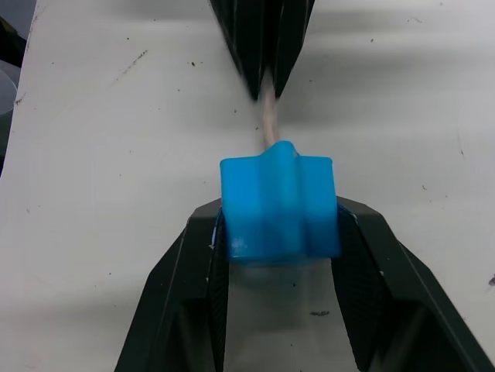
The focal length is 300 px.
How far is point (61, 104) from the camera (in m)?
0.113
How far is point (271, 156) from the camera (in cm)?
8.1
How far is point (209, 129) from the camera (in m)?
0.112
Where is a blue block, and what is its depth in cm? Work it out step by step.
Location: (280, 208)
Endpoints: (222, 209), (335, 195)
Apparent size = √((335 - 222)² + (209 - 195)²) = 114 px
Physical size ≈ 3.0 cm
Distance = focal length × physical size / apparent size = 300 × 3.0 / 114 = 7.9 cm
